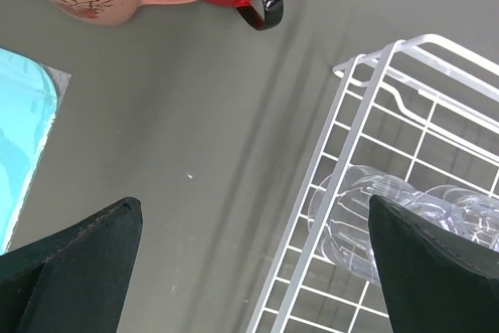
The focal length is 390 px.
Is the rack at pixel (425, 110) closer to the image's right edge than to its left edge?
Yes.

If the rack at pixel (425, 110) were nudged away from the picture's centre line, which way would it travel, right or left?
Right.

